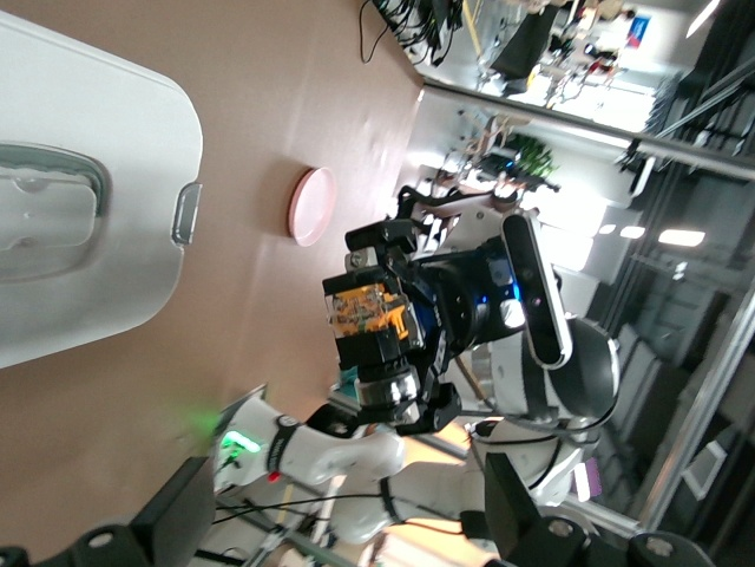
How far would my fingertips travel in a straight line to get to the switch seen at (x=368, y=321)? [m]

0.11 m

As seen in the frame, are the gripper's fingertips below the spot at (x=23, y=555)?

no

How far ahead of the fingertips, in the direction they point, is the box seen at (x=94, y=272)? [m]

0.23 m

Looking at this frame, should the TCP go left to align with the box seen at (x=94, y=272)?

yes

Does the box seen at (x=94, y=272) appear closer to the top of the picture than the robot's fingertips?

yes

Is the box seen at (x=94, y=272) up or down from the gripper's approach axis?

up

